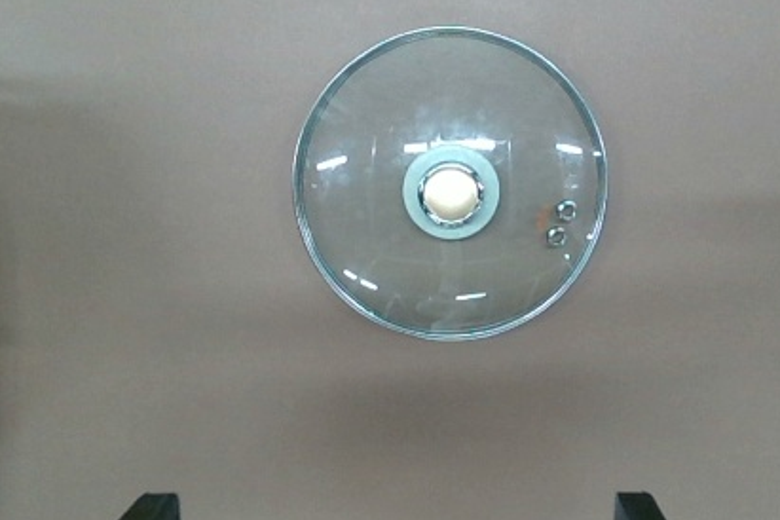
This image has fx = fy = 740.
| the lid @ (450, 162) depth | 20.7 in |
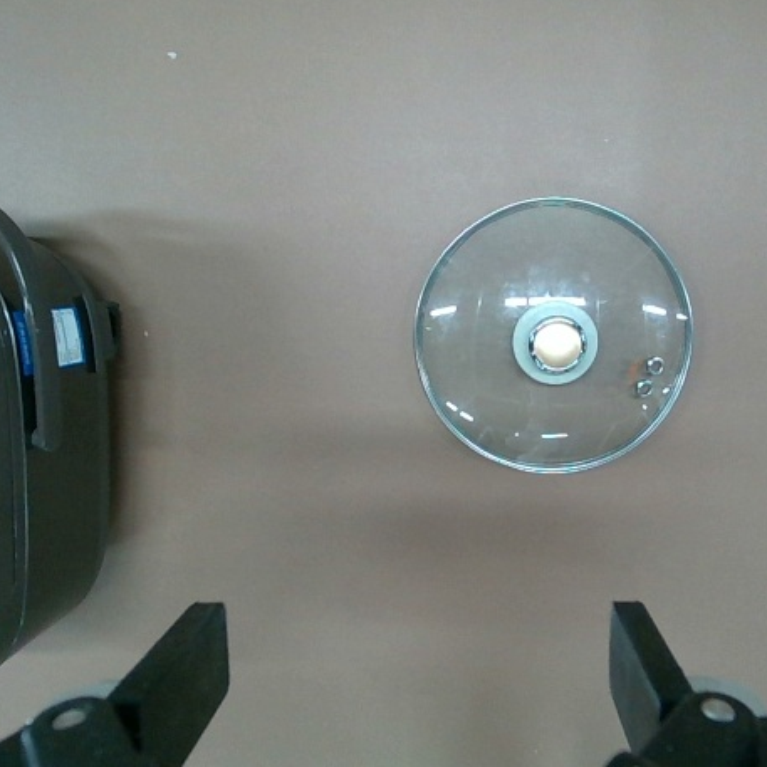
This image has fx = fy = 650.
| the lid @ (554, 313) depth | 21.0 in |
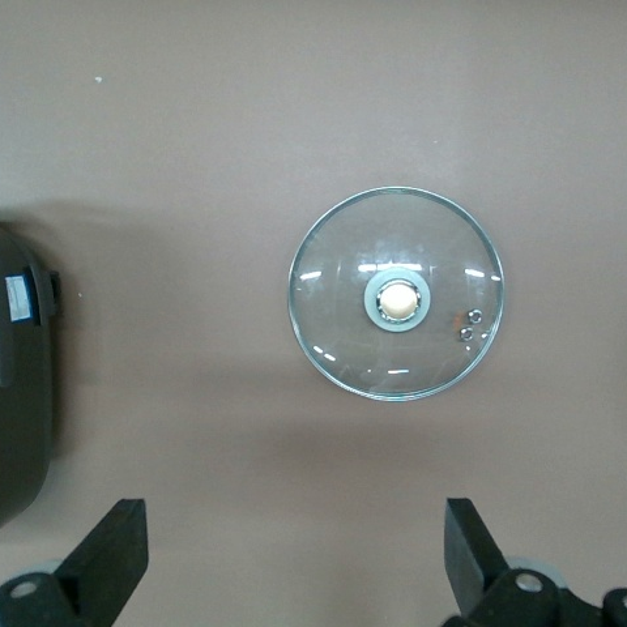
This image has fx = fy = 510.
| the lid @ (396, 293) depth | 20.4 in |
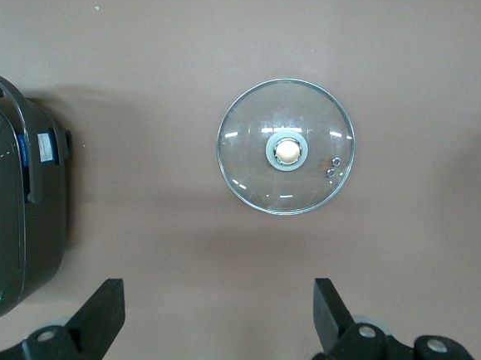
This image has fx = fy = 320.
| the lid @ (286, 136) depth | 21.1 in |
